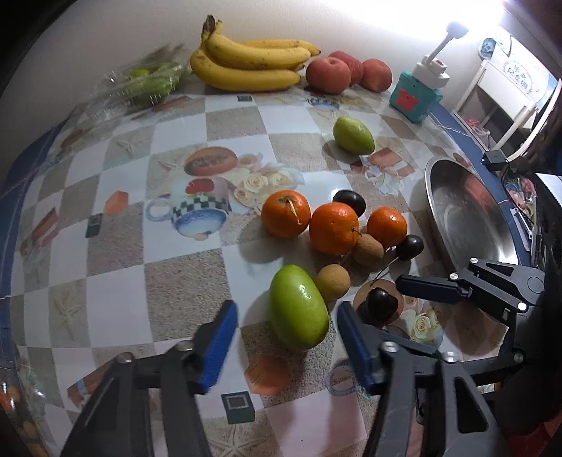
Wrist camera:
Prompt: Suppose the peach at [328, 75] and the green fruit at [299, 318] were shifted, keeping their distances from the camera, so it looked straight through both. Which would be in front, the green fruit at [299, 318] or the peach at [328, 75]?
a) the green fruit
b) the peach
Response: a

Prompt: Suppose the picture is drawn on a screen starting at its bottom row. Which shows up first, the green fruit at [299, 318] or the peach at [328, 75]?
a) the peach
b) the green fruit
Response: b

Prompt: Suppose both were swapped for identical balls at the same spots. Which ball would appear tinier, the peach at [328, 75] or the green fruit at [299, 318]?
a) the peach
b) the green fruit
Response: a

